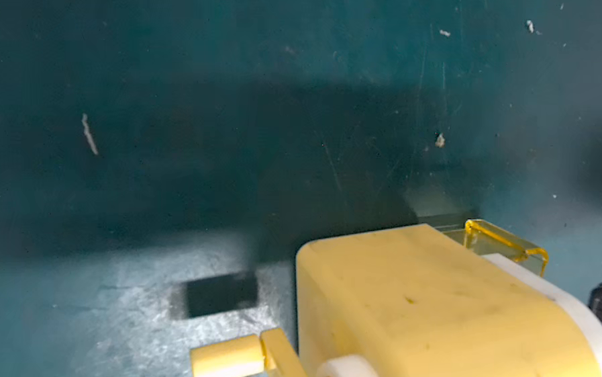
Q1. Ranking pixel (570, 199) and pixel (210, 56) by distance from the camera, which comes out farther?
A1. pixel (570, 199)

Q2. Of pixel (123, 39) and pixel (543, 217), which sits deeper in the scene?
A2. pixel (543, 217)

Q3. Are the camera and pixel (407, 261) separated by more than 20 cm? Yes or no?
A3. no

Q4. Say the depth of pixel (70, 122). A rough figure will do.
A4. 12 cm

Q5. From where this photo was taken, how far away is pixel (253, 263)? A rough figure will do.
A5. 14 cm

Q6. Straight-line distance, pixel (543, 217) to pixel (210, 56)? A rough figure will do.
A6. 14 cm

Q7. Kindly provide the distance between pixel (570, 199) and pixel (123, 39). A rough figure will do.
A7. 17 cm

